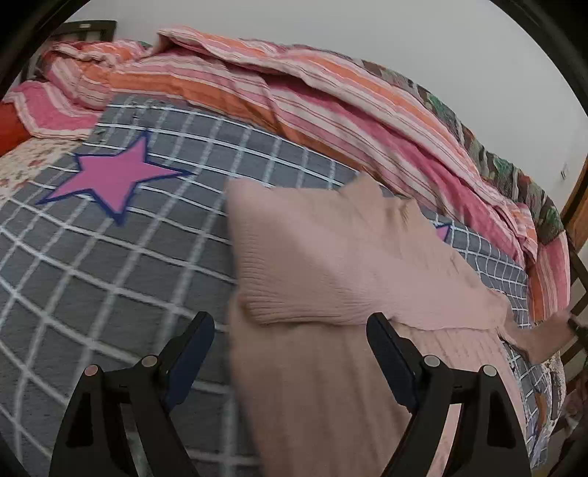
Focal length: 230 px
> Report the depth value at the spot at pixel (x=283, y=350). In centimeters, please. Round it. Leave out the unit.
12
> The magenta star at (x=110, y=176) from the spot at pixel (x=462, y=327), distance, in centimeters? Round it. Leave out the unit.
43
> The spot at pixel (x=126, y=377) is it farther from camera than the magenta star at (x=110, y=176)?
no
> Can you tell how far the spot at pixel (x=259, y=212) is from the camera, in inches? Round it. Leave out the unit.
7
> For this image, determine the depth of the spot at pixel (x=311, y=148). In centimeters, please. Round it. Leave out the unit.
31
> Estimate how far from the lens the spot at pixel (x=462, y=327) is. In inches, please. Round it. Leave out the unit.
8
